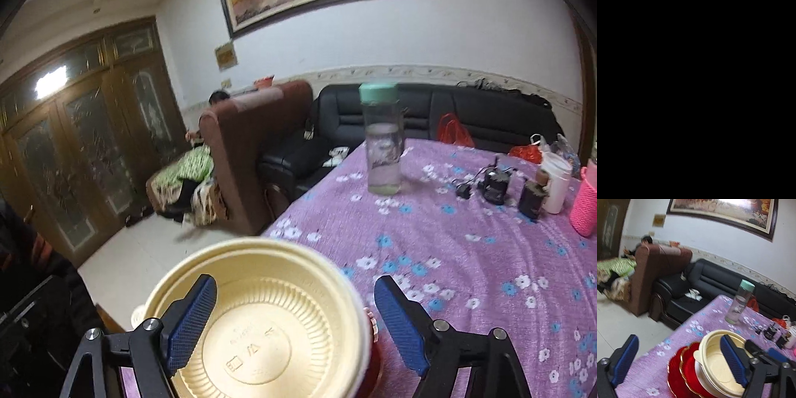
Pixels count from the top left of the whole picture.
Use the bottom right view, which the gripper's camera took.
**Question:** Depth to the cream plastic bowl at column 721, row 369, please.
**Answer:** 0.21 m

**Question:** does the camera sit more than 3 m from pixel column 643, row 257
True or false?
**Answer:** False

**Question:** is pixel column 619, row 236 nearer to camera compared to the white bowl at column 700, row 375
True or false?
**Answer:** False

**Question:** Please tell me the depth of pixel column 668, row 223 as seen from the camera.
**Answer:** 1.95 m

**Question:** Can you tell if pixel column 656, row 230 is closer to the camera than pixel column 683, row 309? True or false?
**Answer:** False

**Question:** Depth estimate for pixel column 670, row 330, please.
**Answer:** 1.46 m

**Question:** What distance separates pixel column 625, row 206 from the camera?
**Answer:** 1.97 m

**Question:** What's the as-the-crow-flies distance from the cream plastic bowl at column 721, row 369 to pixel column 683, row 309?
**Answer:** 1.08 m

